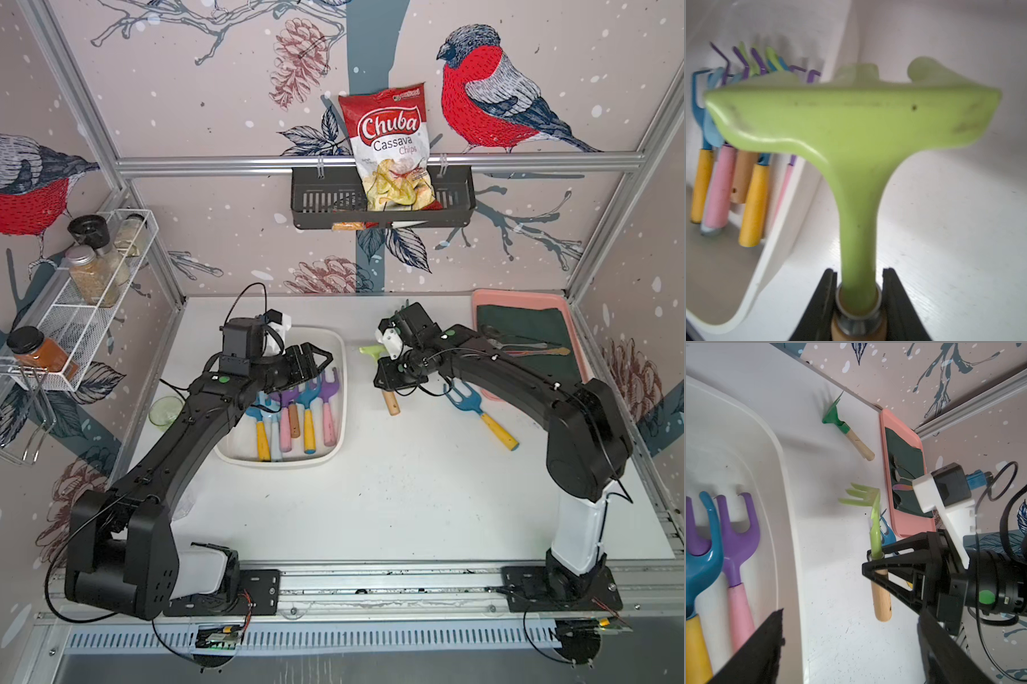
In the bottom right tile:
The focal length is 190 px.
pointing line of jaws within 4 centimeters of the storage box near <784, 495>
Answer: Nope.
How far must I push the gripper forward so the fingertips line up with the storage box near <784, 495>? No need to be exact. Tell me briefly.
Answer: Around 14 centimeters forward.
